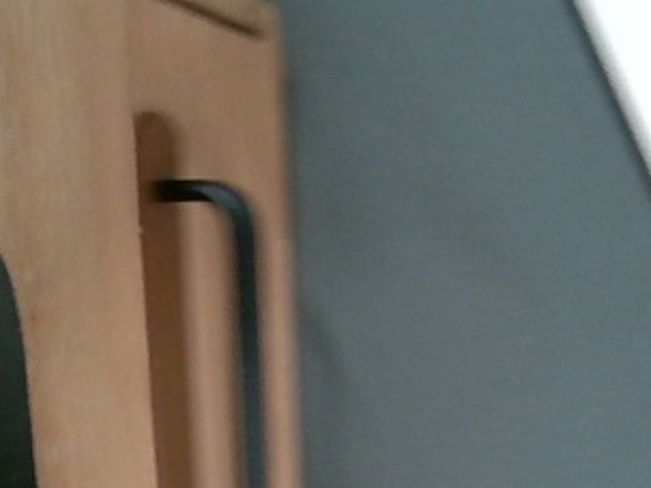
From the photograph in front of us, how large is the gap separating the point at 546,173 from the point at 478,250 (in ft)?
0.142

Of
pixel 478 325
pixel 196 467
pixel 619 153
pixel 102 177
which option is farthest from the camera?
pixel 478 325

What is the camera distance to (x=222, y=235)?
0.291 metres

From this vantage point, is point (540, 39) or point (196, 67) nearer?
point (196, 67)

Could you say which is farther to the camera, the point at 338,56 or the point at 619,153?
the point at 338,56

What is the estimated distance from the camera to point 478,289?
36.8cm

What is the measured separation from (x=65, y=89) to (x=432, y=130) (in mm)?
201

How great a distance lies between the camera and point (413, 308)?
0.377 metres

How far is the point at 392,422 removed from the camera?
0.385 m

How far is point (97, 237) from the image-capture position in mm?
208

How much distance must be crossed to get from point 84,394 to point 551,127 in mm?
233

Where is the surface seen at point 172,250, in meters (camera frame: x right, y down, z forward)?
(-0.050, 0.002, 0.271)

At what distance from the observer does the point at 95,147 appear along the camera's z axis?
20.9 cm

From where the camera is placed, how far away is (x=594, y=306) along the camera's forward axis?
35.4 centimetres

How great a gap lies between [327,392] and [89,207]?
21.3 cm

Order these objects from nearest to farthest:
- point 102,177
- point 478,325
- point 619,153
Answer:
point 102,177
point 619,153
point 478,325

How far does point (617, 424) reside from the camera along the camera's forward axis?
1.163 feet

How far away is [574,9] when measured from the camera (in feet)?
1.141

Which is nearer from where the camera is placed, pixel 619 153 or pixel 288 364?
pixel 619 153

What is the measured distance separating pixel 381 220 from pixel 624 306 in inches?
4.37

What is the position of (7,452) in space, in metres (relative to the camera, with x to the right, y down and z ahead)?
(-0.047, 0.031, 0.119)

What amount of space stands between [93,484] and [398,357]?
20.4 cm

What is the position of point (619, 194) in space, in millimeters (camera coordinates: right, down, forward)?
(121, -20, 348)
